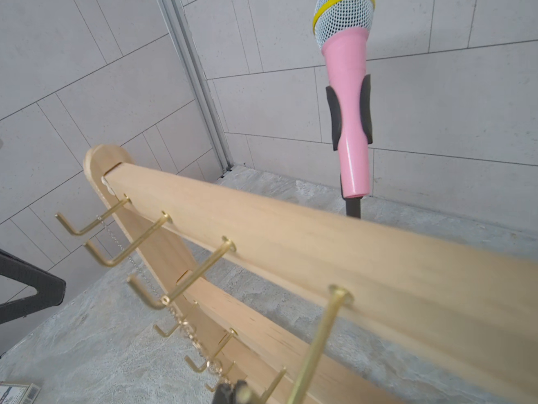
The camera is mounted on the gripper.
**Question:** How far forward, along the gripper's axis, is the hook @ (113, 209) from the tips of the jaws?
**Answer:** About 7 centimeters

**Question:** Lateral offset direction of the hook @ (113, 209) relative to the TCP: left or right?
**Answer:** Left

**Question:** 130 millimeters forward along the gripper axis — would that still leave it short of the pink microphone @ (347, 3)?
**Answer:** Yep

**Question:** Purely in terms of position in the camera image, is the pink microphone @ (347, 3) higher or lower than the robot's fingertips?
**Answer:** Higher

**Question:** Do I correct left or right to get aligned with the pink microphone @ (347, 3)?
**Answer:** Right

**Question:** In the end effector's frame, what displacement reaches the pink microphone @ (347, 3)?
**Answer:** 9 centimeters to the right, 15 centimeters up, 22 centimeters forward

